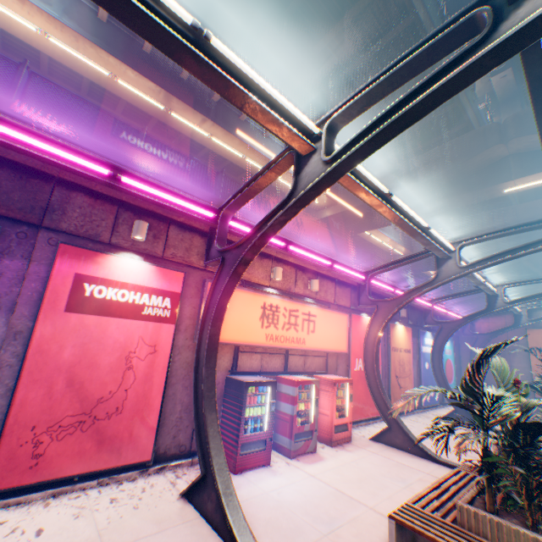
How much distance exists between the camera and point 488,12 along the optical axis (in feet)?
9.88

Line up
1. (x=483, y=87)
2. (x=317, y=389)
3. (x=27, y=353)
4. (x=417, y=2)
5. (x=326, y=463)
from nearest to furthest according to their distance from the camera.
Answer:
(x=27, y=353) → (x=326, y=463) → (x=317, y=389) → (x=417, y=2) → (x=483, y=87)

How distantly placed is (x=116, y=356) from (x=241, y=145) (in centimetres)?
1359

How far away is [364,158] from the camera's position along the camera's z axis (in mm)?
4145

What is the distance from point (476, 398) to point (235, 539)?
4.28m

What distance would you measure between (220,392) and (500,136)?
59.4 ft

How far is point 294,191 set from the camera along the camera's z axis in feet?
16.3

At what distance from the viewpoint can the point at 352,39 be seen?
11.4 metres

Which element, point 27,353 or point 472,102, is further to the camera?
point 472,102

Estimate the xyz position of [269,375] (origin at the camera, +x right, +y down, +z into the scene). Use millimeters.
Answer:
(-41, 3341, 8656)

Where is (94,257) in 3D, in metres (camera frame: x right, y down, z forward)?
(-3.76, -0.28, 5.77)

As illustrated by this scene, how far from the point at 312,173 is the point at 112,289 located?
4.84 m

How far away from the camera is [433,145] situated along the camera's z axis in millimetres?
16484

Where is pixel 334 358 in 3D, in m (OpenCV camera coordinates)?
(2.55, 3.54, 10.95)

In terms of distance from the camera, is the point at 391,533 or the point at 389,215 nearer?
the point at 391,533

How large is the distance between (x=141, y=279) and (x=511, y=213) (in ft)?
87.4

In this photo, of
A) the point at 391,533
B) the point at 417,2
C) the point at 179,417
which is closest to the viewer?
the point at 391,533

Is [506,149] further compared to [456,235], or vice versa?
[456,235]

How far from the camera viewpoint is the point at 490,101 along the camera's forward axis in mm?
28797

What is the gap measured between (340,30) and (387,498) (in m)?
15.3

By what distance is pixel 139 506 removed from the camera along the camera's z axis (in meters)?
4.85

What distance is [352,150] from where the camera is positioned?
4031 mm

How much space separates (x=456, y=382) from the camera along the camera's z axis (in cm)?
2027
